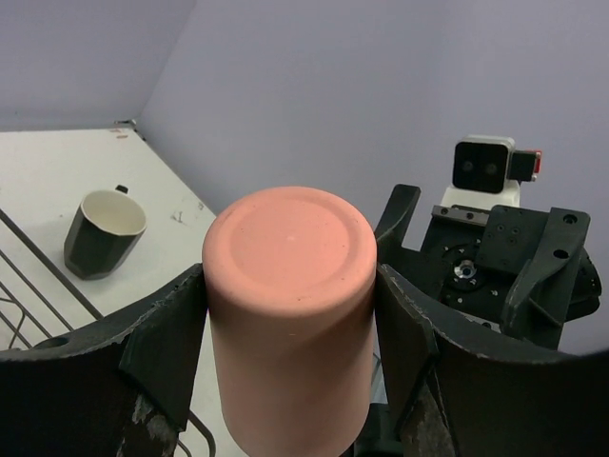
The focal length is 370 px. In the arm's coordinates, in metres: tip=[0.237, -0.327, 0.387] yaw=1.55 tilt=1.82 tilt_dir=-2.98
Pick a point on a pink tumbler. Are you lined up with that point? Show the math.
Pink tumbler: at (290, 251)
Spot straight below the gripper: (290, 292)
Offset right in the picture ≈ -0.014 m
Offset up in the picture ≈ -0.010 m (as if seen from straight overhead; perspective puts the point's pixel above the landing spot)
Picture right, in the arm's axes = (cos(yaw), sin(yaw)) = (cos(1.55), sin(1.55)) = (0.021, 1.000)
Picture up, in the arm's axes = (-sin(yaw), cos(yaw)) = (-1.000, 0.021)
Move = offset right × picture right + offset up × picture up = -0.014 × (0.021, 1.000) + (-0.010) × (-1.000, 0.021) = (0.010, -0.014) m
Goal = tip + move = (0.237, -0.327) + (0.010, -0.014) = (0.247, -0.341) m
Length of the move = √(0.010² + (-0.014)²) = 0.017 m
Lined up (within 0.02 m)? 0.017 < 0.02, so yes
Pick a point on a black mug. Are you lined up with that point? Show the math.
Black mug: at (100, 243)
Spot straight below the gripper: (290, 292)
Offset right in the picture ≈ -0.116 m
Offset up in the picture ≈ 0.275 m
Picture right, in the arm's axes = (cos(yaw), sin(yaw)) = (cos(1.55), sin(1.55)) = (0.021, 1.000)
Picture up, in the arm's axes = (-sin(yaw), cos(yaw)) = (-1.000, 0.021)
Move = offset right × picture right + offset up × picture up = -0.116 × (0.021, 1.000) + 0.275 × (-1.000, 0.021) = (-0.277, -0.110) m
Goal = tip + move = (0.237, -0.327) + (-0.277, -0.110) = (-0.040, -0.437) m
Length of the move = √((-0.277)² + (-0.110)²) = 0.298 m
Lined up (within 0.02 m)? 0.298 ≥ 0.02, so no
